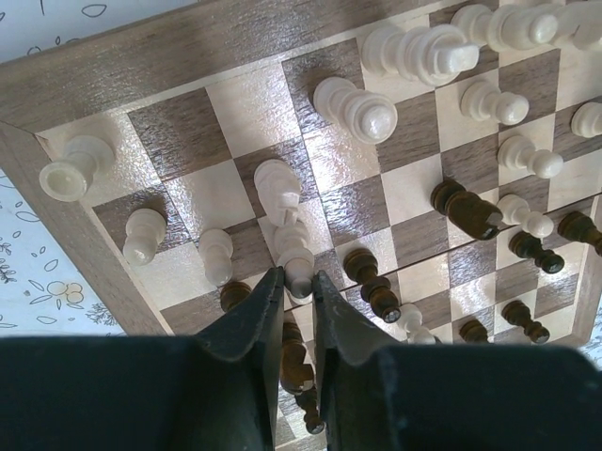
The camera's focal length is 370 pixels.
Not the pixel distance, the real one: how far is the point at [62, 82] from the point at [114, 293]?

Approx. 9.2 cm

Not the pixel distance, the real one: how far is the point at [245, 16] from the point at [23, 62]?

Approx. 7.7 cm

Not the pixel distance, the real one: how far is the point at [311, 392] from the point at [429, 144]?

Approx. 16.2 cm

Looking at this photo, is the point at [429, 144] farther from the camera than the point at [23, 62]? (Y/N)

Y

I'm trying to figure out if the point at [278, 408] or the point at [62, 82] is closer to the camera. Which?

The point at [62, 82]

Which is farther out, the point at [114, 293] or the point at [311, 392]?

The point at [311, 392]

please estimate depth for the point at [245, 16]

Approx. 13.0 cm

